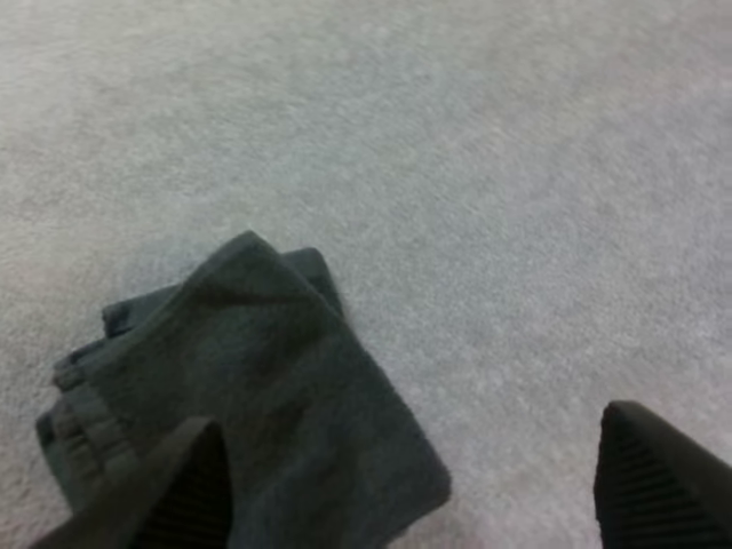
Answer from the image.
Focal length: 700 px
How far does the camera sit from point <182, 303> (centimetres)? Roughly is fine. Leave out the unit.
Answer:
33
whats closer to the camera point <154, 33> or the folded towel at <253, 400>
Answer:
folded towel at <253, 400>
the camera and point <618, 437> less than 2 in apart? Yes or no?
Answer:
no
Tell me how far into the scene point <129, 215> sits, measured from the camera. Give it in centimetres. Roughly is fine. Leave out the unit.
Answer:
40
